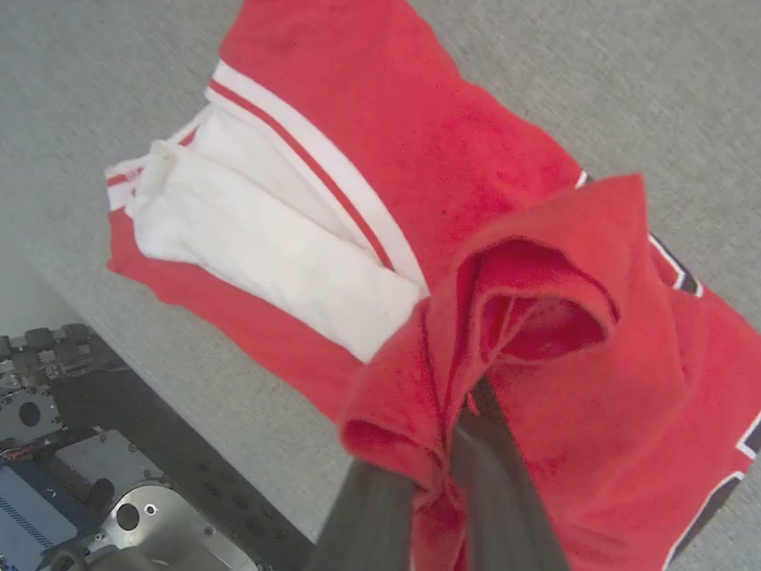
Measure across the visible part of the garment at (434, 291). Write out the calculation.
Actual span ≈ 25.1 cm
Edges: (221, 45), (668, 563)
Span in the image = sqrt((668 - 221)^2 + (563 - 45)^2) = 684 px
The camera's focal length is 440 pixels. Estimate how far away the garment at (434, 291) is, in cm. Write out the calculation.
Distance = focal length * actual span / span in the image = 440 * 25.1 / 684 = 16.1 cm
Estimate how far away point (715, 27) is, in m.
0.17
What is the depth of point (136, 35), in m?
0.20
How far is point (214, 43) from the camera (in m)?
0.19
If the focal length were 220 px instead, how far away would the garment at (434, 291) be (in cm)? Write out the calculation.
Distance = focal length * actual span / span in the image = 220 * 25.1 / 684 = 8.1 cm
